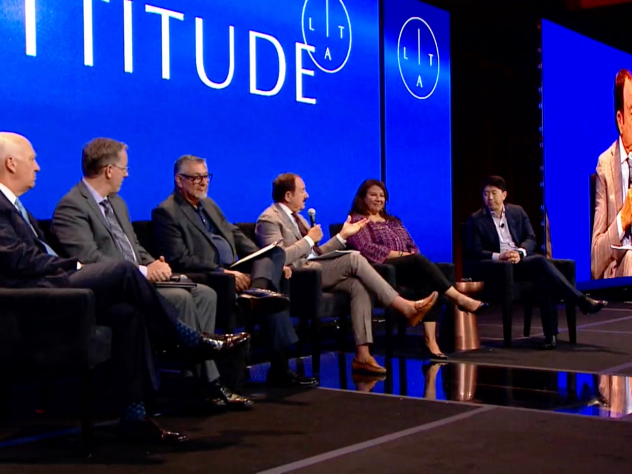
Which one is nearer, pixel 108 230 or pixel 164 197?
pixel 108 230

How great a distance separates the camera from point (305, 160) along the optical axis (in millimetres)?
6101

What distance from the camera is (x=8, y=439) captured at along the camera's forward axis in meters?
3.24

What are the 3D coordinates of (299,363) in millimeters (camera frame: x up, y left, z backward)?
(-709, 94, -5113)

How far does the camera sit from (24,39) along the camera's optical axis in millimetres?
4348

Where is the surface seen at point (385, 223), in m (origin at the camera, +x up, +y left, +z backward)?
(0.08, -0.42, -5.48)

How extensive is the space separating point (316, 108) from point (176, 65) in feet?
4.32

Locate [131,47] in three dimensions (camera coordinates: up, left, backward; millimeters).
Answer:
(1009, 983, -4868)

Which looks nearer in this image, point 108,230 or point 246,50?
point 108,230

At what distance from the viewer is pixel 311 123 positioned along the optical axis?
6.14 m

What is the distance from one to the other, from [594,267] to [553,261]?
4074 mm

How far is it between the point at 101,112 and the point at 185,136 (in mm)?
618

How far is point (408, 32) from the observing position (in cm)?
725

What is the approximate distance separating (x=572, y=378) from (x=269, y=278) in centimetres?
158

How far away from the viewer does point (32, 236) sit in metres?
3.22

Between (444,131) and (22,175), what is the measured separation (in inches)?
194

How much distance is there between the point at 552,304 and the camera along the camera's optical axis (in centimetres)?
566

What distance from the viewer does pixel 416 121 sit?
731cm

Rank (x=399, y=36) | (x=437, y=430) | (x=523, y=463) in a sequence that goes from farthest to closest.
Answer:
(x=399, y=36)
(x=437, y=430)
(x=523, y=463)

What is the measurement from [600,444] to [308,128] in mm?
3515

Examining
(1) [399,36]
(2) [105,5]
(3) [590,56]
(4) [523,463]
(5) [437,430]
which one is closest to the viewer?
(4) [523,463]

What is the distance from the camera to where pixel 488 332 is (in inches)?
262

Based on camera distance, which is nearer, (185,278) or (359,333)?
(185,278)
